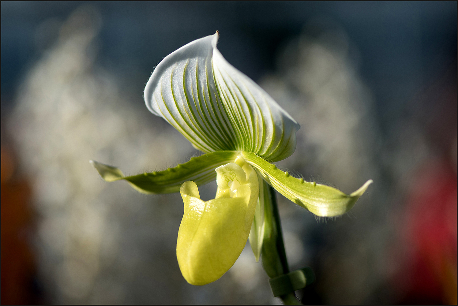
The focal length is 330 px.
How far away from the viewer does the lateral petal near x=306, y=189 sit, in meters? Answer in JSON.
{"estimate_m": 0.104}
If I'm looking through this camera, how far away is the green clip on stem near x=291, y=281, in meters? Answer in JSON.
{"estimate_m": 0.111}
Report the depth value at the surface at x=227, y=151. Measure in meters. Answer in JSON.
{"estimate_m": 0.121}
Find the real distance, not the image one, between the surface at x=334, y=205 and the green clip on stem near x=291, y=281. Measure in meters. Answer in JSON.
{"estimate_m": 0.033}
Depth to the surface at x=170, y=111, please. Measure in meters. Answer in JSON.
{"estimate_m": 0.116}
Give an estimate of the distance between the lateral petal near x=306, y=189 and the surface at x=227, y=151. Measure in meters. Answer in JSON.
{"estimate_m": 0.033}
What's the depth to the surface at x=282, y=127, in meters? Answer in JSON.
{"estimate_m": 0.098}
the camera and the surface at x=334, y=205 less than 0.04 m apart? Answer in JSON.
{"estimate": false}
